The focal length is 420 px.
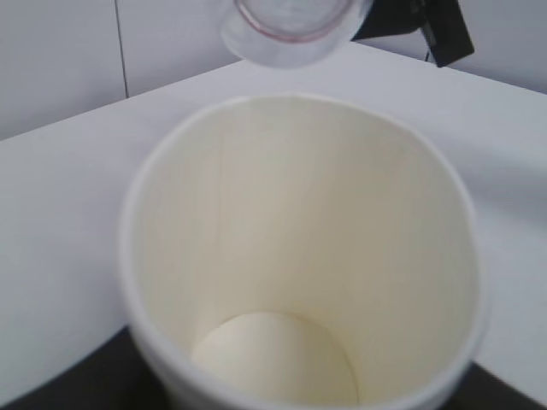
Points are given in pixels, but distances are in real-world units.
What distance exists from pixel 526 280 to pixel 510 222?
2.40 inches

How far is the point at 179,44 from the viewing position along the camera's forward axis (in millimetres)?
464

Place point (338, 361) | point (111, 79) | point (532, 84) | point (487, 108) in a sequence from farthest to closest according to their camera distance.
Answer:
point (532, 84) → point (487, 108) → point (111, 79) → point (338, 361)

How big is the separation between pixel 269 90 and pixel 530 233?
29.5 cm

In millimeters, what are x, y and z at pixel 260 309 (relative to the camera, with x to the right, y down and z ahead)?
(-6, 53, 187)

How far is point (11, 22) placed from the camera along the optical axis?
31.3 cm

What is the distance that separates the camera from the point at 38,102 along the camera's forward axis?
357mm

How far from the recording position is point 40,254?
0.235m

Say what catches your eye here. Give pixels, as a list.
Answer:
- cup (299, 257)

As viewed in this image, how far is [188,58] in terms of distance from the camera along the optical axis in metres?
0.485

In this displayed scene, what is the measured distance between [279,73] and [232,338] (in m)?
0.412

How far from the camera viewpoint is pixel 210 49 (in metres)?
0.512

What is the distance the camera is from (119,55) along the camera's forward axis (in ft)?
1.327

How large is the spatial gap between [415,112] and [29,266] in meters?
0.396

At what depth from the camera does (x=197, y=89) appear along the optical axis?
461 millimetres

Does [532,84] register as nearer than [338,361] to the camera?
No

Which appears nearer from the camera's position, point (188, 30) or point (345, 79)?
point (188, 30)

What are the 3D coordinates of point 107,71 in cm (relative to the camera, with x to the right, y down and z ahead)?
(-15.7, -11.3, 40.1)
